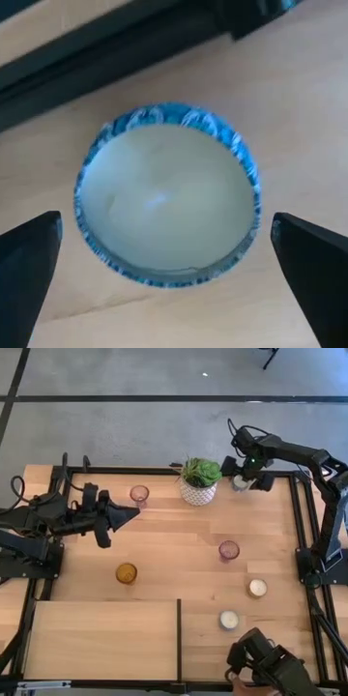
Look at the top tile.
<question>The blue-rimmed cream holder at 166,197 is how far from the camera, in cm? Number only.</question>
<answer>10.3</answer>
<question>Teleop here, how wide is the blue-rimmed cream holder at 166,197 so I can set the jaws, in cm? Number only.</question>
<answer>5.8</answer>
